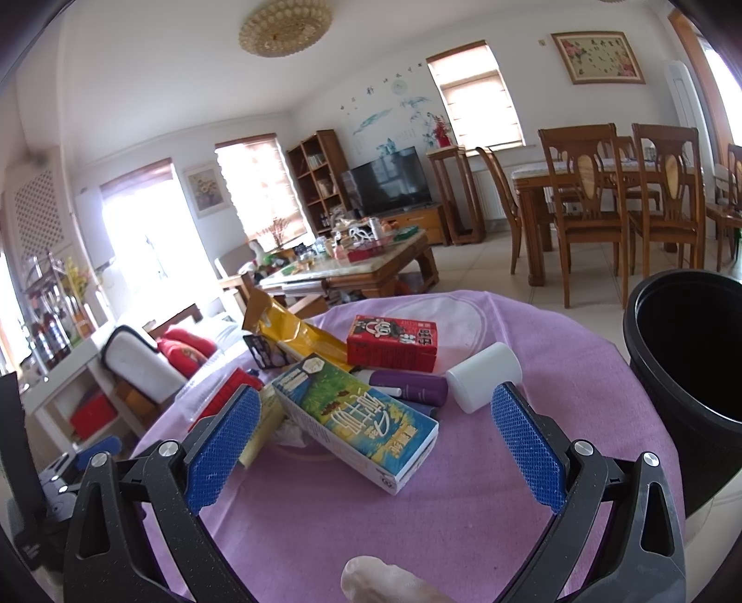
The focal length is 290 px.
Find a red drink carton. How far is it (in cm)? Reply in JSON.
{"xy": [380, 342], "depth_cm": 27.3}
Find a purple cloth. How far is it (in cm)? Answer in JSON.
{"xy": [287, 520], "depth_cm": 15.9}
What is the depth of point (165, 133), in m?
2.517
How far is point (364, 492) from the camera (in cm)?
16.9
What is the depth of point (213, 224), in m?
3.195
